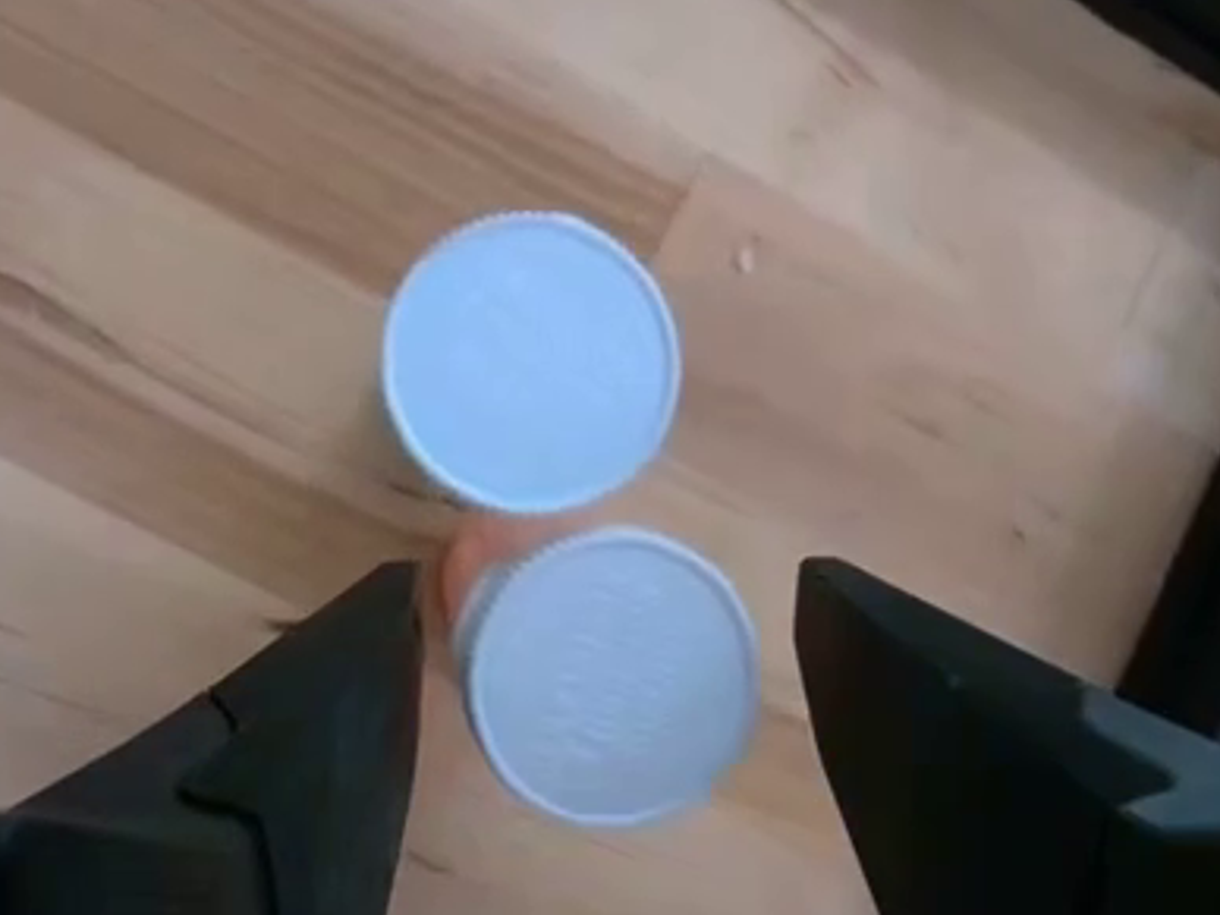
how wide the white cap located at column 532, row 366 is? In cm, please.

About 2.5 cm across.

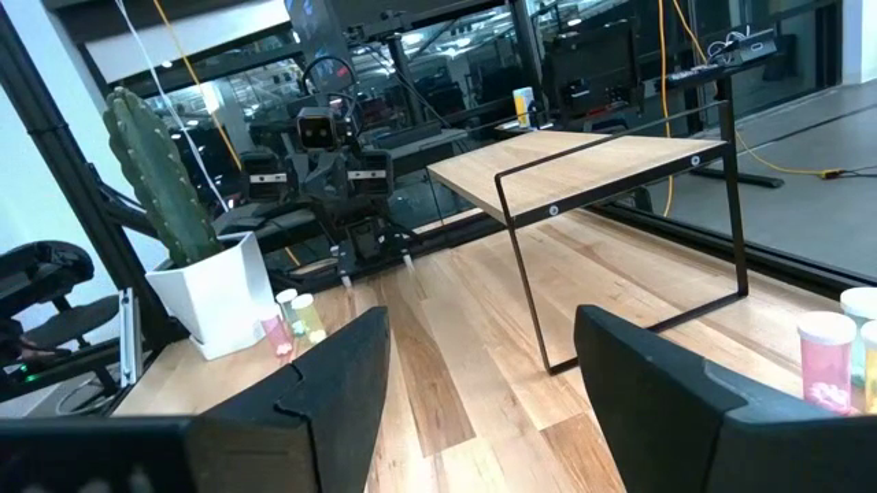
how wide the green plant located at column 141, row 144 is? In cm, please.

About 6.2 cm across.

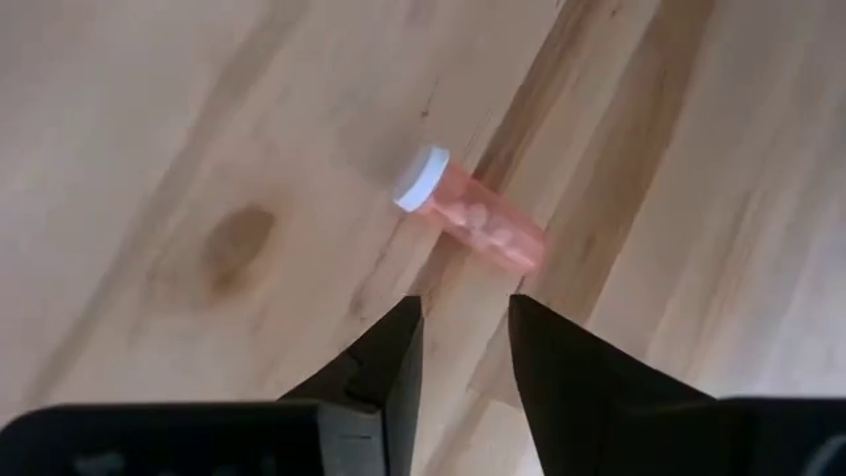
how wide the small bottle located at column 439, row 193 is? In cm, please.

About 2.1 cm across.

